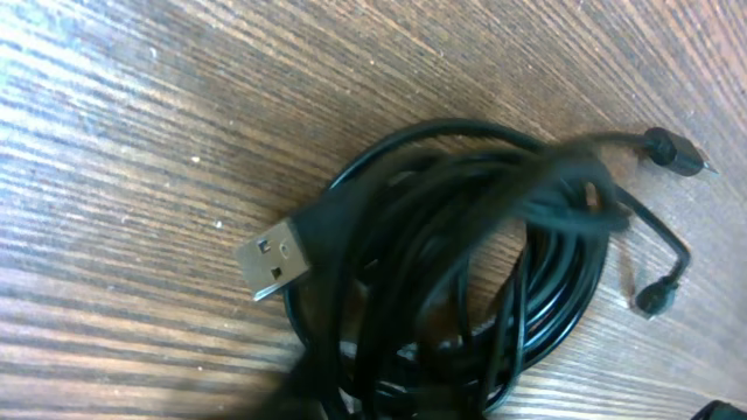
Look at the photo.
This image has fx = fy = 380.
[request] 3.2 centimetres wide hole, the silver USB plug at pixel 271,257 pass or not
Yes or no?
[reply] Yes
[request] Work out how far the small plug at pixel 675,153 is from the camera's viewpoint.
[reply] ~13.1 centimetres
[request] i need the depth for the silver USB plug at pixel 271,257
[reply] ~8.5 centimetres
